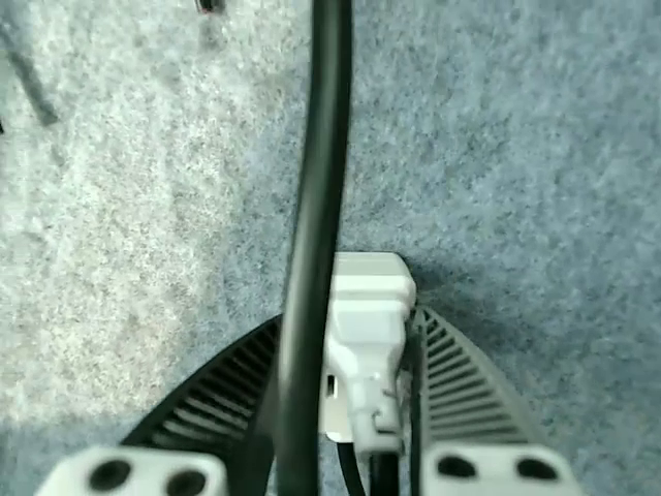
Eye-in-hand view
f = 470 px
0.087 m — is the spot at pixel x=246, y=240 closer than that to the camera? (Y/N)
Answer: N
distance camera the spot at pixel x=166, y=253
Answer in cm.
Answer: Roughly 12.5 cm from the viewpoint.
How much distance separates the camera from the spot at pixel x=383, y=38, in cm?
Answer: The camera is 9.8 cm from the spot at pixel x=383, y=38.
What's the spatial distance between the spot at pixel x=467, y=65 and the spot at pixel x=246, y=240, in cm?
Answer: 6.6 cm or so.
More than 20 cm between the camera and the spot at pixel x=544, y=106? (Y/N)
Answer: N
